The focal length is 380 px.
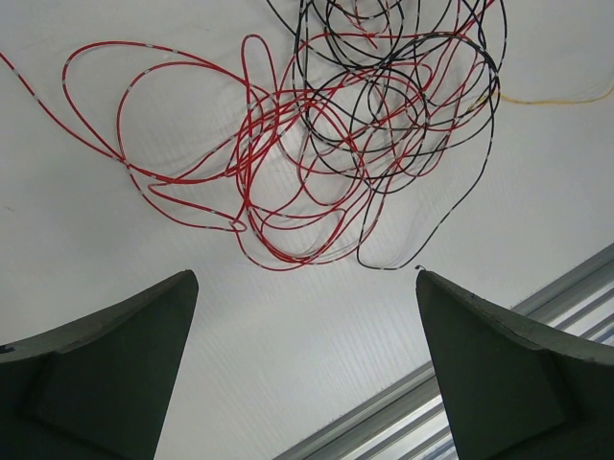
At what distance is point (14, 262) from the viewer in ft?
0.772

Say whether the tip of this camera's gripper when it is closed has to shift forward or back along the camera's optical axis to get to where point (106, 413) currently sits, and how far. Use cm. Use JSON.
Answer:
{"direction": "back", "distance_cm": 6.2}

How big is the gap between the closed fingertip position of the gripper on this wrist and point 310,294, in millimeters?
145

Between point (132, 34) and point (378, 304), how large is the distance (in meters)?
0.257

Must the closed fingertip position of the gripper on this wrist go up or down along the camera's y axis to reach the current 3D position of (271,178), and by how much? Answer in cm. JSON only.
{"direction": "up", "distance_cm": 6.0}

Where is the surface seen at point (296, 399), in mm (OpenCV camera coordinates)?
(2, 131, 309)

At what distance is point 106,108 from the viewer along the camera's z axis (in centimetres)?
22.9

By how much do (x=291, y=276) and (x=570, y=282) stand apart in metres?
0.294

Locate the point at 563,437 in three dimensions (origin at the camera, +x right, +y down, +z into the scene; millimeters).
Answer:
(48, 35, 65)

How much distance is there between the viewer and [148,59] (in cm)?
22.9

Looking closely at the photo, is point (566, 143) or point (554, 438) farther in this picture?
point (566, 143)

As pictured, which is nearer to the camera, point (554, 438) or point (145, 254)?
point (554, 438)

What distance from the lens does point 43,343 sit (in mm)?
80

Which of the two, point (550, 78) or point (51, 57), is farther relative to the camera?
point (550, 78)

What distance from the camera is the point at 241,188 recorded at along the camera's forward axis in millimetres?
261

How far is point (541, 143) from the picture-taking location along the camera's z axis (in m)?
0.315

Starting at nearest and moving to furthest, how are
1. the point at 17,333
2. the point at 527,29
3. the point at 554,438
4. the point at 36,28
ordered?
the point at 554,438
the point at 36,28
the point at 17,333
the point at 527,29

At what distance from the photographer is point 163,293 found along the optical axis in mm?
119

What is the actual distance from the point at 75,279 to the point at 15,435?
20.6 cm

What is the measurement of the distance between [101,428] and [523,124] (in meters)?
0.351

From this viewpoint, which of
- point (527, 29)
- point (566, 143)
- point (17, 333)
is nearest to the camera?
point (17, 333)

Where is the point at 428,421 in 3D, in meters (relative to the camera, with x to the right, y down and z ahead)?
(0.127, 0.171, 0.351)

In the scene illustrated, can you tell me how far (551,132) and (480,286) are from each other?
147mm

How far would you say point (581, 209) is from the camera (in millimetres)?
345

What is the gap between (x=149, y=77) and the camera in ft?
0.759

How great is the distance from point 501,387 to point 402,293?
236 mm

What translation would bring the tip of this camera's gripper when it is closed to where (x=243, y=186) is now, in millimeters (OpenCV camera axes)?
(-35, -54, 111)
